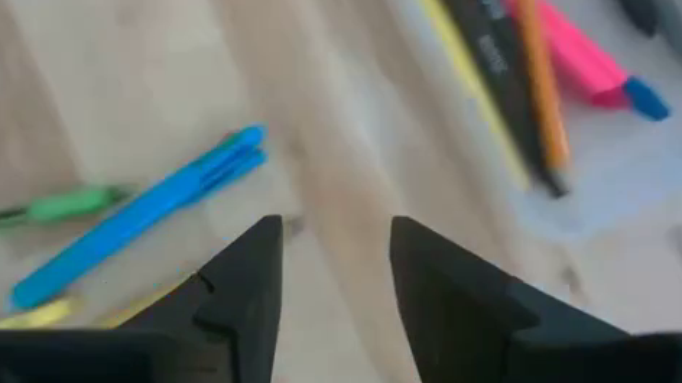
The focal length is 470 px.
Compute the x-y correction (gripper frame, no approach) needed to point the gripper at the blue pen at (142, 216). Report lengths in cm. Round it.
Left: 8 cm and down: 4 cm

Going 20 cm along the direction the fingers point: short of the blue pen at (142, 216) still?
No

